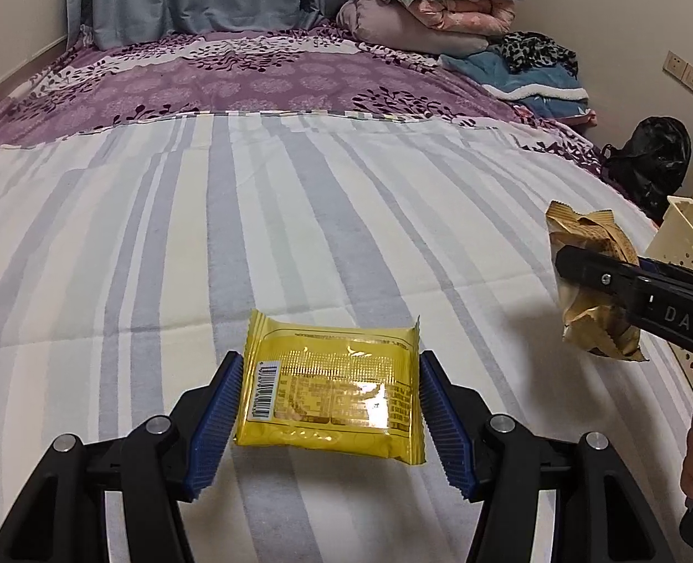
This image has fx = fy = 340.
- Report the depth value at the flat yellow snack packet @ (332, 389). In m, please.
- 0.110 m
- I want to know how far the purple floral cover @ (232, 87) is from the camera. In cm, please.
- 63.1 cm
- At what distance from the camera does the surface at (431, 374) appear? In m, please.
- 0.106 m
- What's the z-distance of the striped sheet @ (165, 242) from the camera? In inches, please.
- 8.9 in
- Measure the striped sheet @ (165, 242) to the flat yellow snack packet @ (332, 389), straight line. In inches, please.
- 7.2 in
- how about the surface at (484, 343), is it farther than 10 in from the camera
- No
